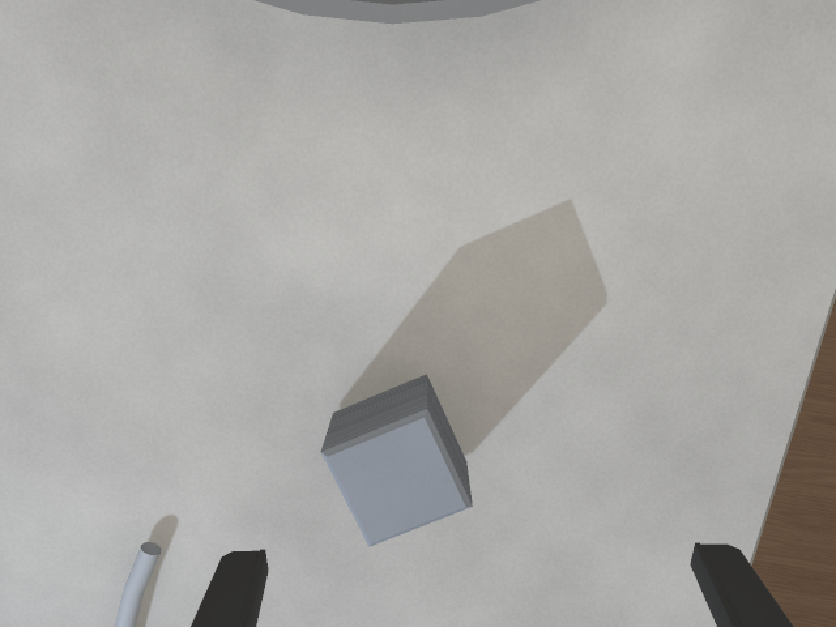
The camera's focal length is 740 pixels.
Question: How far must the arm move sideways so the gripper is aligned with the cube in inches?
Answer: left by 0.6 inches

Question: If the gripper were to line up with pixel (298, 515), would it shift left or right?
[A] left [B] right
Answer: [A] left

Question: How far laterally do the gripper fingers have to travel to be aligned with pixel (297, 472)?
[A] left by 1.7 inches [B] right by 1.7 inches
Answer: [A] left by 1.7 inches

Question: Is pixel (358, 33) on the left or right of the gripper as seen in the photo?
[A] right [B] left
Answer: [B] left

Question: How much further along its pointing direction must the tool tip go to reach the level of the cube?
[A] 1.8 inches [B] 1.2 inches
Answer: [A] 1.8 inches

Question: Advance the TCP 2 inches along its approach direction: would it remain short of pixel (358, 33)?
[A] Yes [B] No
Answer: [A] Yes

